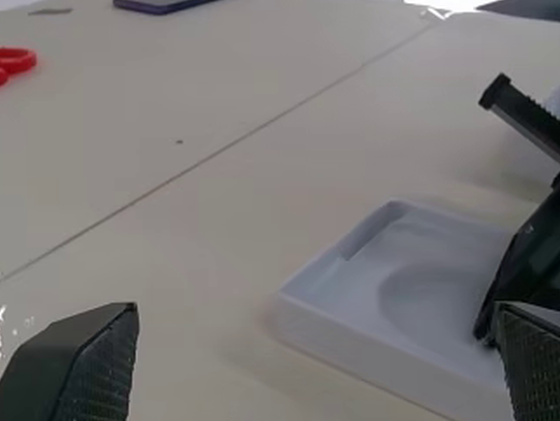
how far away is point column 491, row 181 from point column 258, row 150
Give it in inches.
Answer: 5.2 inches
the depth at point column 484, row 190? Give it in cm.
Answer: 35.8 centimetres
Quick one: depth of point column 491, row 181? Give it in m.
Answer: 0.367 metres
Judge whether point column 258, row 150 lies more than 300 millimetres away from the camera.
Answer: yes
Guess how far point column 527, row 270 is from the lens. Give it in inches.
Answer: 9.6 inches
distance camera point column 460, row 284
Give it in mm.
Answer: 278 millimetres
